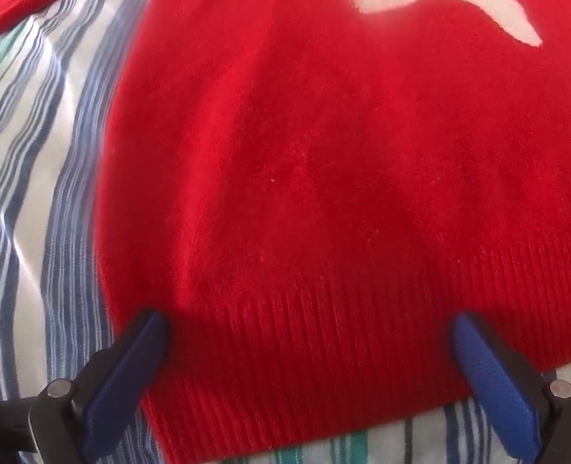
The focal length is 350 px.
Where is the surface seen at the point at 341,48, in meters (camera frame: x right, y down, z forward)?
(0.024, -0.082, 0.141)

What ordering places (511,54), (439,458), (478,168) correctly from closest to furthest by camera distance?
1. (439,458)
2. (478,168)
3. (511,54)

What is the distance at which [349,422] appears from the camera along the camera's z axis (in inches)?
3.70

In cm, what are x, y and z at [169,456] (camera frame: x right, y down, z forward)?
(-3.8, 7.2, 9.1)

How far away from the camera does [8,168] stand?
12.5 centimetres

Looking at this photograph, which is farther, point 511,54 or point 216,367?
point 511,54

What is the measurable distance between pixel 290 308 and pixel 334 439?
44 millimetres

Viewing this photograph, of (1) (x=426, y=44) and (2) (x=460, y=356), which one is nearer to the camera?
(2) (x=460, y=356)

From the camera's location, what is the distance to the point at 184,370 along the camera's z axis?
0.324 ft

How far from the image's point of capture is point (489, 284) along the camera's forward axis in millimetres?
103

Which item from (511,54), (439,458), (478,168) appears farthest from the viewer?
(511,54)

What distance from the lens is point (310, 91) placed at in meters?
0.132

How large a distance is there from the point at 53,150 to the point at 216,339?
10.9 centimetres

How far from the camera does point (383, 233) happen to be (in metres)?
0.111

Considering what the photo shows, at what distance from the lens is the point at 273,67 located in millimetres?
138

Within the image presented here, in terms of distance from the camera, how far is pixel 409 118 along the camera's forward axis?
0.413 ft

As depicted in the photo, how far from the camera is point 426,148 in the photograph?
12.1cm

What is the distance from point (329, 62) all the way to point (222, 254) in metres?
0.093

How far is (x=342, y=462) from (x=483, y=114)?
144 mm

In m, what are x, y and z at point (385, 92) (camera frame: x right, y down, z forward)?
(0.040, -0.056, 0.131)

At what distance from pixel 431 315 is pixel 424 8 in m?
0.158

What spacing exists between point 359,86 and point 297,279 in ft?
0.270
